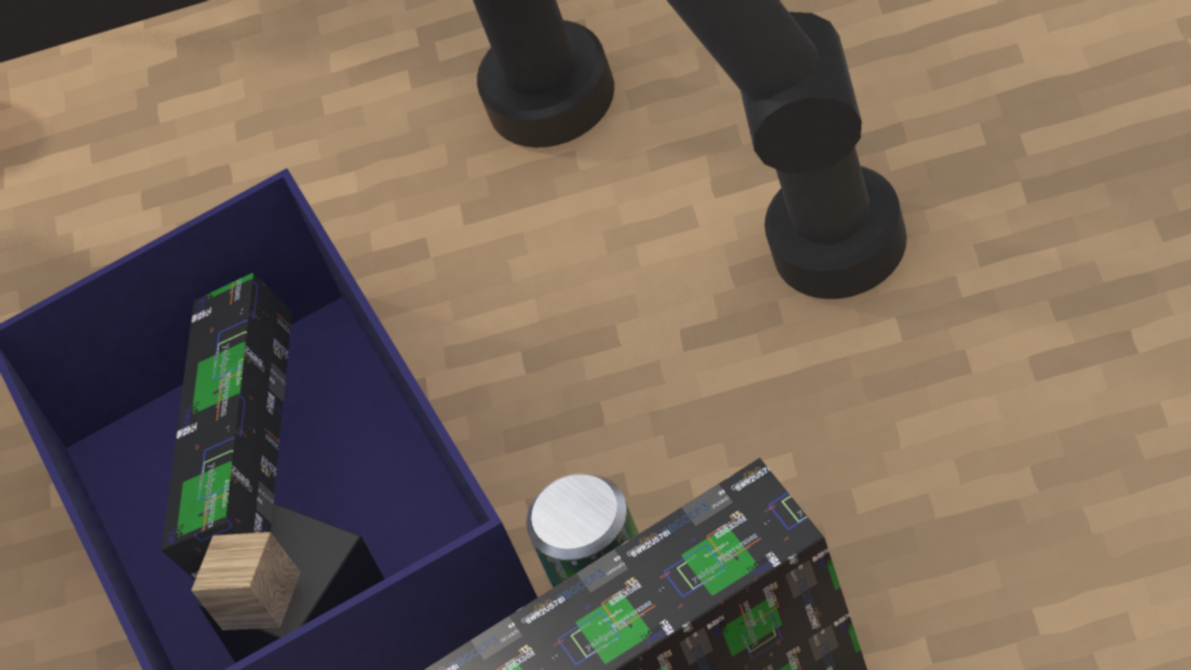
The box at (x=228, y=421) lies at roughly 169 centimeters from the camera.
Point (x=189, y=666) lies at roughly 173 centimeters from the camera.
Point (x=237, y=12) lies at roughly 204 centimeters from the camera.
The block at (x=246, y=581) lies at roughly 160 centimeters from the camera.
